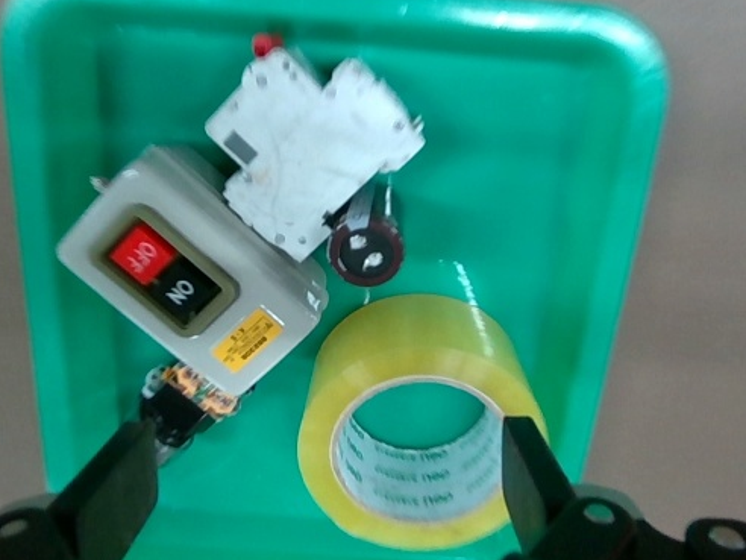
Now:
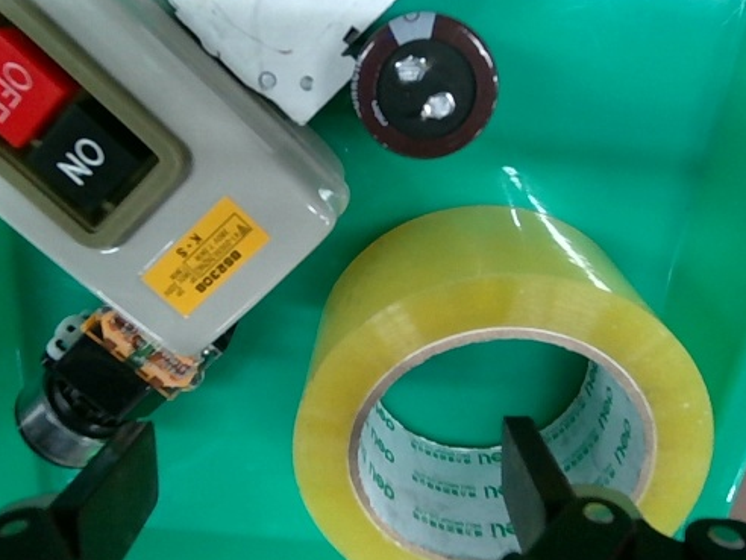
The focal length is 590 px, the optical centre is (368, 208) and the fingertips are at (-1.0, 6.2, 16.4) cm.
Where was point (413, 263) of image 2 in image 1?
[368, 336]
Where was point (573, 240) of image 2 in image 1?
[467, 319]
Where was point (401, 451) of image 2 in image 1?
[368, 452]
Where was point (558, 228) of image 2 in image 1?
[459, 310]
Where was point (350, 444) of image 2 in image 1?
[332, 447]
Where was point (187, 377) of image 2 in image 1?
[230, 407]
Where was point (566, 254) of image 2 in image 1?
[460, 330]
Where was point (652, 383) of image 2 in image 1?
[511, 410]
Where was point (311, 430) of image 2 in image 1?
[308, 439]
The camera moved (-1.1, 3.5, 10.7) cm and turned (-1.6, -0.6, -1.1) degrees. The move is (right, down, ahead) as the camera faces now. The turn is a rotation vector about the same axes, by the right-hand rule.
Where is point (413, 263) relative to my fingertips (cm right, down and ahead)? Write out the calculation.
Match in image 1: (368, 336)
Lens distortion: small
With the camera's turn undone = (368, 336) rotated by (1.6, 0.6, 1.1) degrees = (372, 319)
Parallax in y = 319 − 263 = 56 px
Pixels from centre = 319 − 208 = 111 px
Depth = (focal length × move down − pixels from centre × move ahead) / parallax = (590 × 3.5 − 111 × 10.7) / 56 = (2065 − 1187.7) / 56 = 877.3 / 56 = 15.7 cm
Right of the camera = (x − centre x) × depth / focal length = (413 − 368) × 15.7 / 590 = 1.2 cm
Down from the camera = (y − centre y) × depth / focal length = (263 − 208) × 15.7 / 590 = 1.5 cm
Offset = (right, down, depth) − fingertips = (1.2, 1.5, 15.7) − (-1.0, 6.2, 16.4) = (2.2, -4.7, -0.7) cm
Between the fingers? no
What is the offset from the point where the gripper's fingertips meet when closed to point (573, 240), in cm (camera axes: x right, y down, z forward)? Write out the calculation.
Match in image 1: (467, 319)
Lens distortion: small
With the camera's turn undone = (467, 319) rotated by (1.6, 0.6, 1.1) degrees = (471, 304)
Parallax in x = 471 − 573 = -102 px
Pixels from centre = 471 − 368 = 103 px
Depth = (focal length × move right − pixels from centre × move ahead) / parallax = (590 × (-1.1) − 103 × 10.7) / (-102) = (-649 − 1102.1) / (-102) = -1751.1 / (-102) = 17.2 cm
Right of the camera = (x − centre x) × depth / focal length = (573 − 368) × 17.2 / 590 = 6.0 cm
Down from the camera = (y − centre y) × depth / focal length = (240 − 208) × 17.2 / 590 = 0.9 cm
Offset = (right, down, depth) − fingertips = (6.0, 0.9, 17.2) − (-1.0, 6.2, 16.4) = (7.0, -5.3, 0.8) cm
Between the fingers? no
